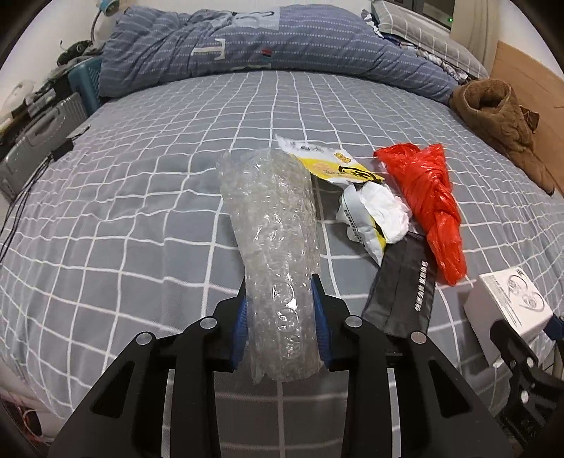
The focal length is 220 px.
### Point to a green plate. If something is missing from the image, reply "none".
none

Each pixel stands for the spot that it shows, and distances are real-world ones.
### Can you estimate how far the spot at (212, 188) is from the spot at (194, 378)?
About 8 in.

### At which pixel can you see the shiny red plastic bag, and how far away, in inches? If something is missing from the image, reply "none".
(429, 208), 7 in

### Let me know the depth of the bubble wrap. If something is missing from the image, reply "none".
About 4 in.

